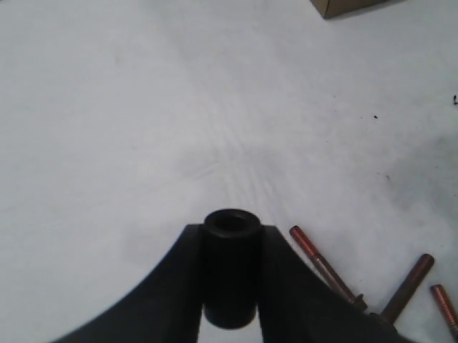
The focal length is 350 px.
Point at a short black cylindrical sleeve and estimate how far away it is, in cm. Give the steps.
Pixel: (230, 282)
Opposite edges: (233, 209), (233, 329)
Apparent size = 329 - 209 = 120 px
Physical size ~ 3.8 cm
Distance = focal length * physical size / apparent size = 350 * 3.8 / 120 = 11.1 cm
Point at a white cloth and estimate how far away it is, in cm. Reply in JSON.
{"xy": [143, 106], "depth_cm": 34.4}
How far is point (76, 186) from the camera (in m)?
0.306
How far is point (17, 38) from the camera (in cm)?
38.9
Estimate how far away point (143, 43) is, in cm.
38.3
